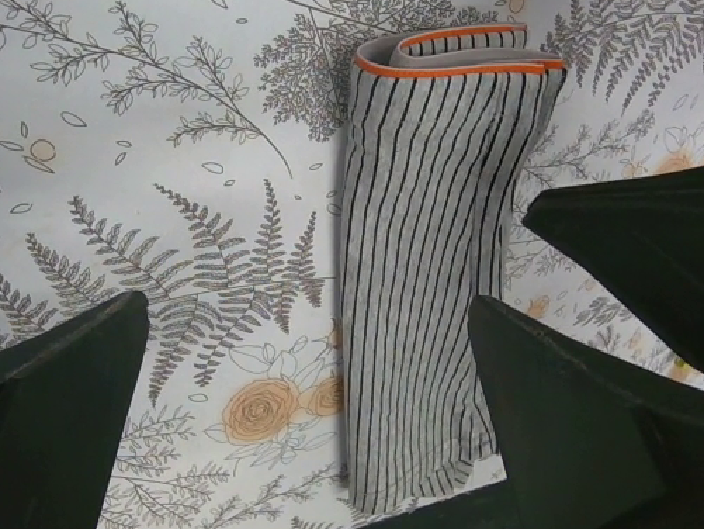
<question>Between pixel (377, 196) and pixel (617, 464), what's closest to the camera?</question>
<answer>pixel (617, 464)</answer>
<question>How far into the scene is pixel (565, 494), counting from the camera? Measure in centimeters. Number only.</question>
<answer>9.9</answer>
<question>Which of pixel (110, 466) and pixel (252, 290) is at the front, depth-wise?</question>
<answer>pixel (110, 466)</answer>
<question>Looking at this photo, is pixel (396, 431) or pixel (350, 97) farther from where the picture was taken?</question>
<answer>pixel (396, 431)</answer>
